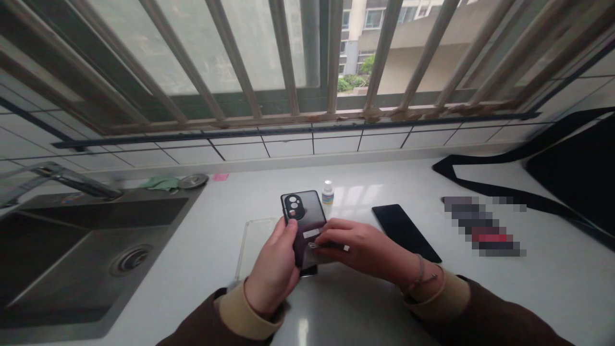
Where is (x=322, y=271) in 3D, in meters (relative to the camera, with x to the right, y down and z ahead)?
(0.019, 0.248, 0.292)

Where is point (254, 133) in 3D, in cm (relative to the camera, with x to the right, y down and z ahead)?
(-16.2, -15.3, 43.5)

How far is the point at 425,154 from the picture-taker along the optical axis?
0.520 m

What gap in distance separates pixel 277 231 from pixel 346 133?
0.387m

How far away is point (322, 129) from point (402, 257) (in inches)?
16.05

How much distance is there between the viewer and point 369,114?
0.417 m

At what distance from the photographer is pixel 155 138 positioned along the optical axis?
426mm

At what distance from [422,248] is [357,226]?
7.03 inches

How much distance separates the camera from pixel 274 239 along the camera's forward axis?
0.815 ft

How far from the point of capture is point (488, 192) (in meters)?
0.424

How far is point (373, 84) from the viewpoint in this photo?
36.9 cm

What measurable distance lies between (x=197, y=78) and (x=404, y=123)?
1.750 ft

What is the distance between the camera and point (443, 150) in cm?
52.0

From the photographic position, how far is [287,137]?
45.5 cm

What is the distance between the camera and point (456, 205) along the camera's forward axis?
1.236 ft

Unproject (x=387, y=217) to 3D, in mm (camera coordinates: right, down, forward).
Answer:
(178, 138, 365)

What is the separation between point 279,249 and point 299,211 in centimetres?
8.9

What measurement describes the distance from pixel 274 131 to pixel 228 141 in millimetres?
145
